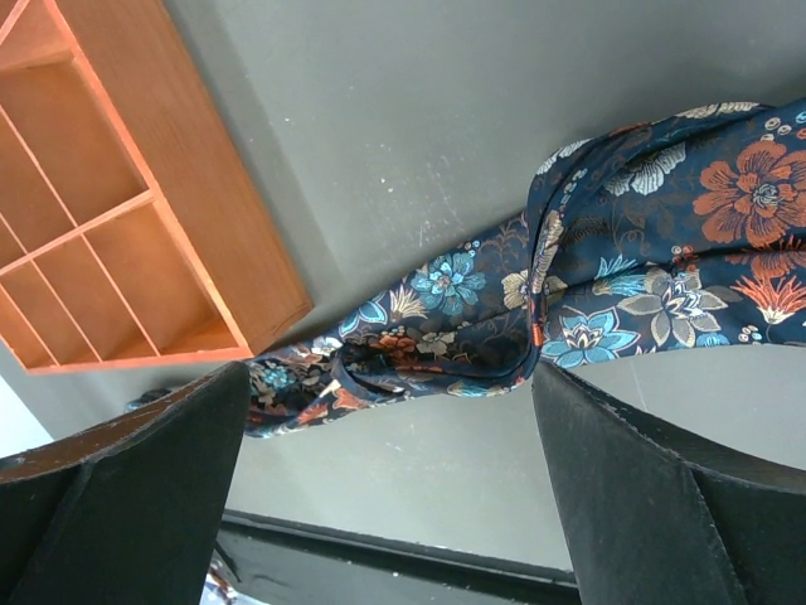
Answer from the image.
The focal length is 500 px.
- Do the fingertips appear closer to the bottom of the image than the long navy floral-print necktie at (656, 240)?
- Yes.
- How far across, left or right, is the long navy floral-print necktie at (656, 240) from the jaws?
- About 3.4 inches right, I think.
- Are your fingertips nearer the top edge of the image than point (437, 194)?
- No.
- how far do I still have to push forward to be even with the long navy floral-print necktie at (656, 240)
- Around 1.5 inches forward.
